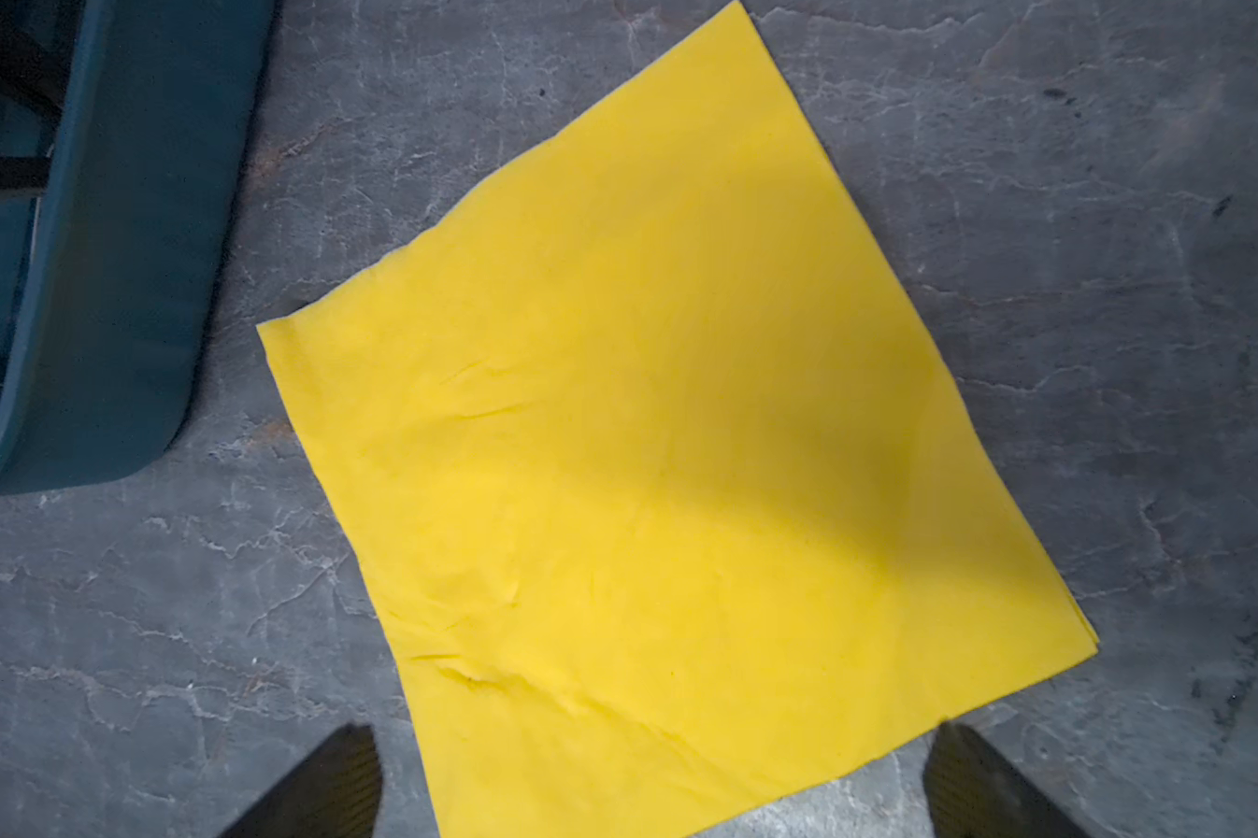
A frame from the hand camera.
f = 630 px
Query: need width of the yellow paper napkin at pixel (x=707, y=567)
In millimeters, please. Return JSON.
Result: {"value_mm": 195}
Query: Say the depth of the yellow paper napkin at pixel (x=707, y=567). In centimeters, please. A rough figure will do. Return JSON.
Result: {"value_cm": 19}
